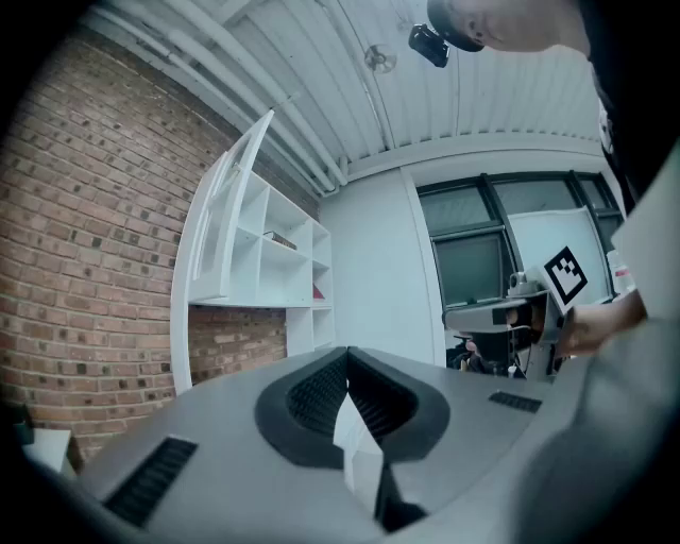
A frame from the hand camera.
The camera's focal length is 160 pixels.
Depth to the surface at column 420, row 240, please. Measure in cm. 138.2
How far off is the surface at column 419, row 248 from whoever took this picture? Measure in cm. 137.8
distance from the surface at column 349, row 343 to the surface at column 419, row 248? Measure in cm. 109.2
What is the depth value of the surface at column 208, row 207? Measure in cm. 44.2
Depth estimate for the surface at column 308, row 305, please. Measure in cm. 98.8
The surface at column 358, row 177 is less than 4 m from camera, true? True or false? true
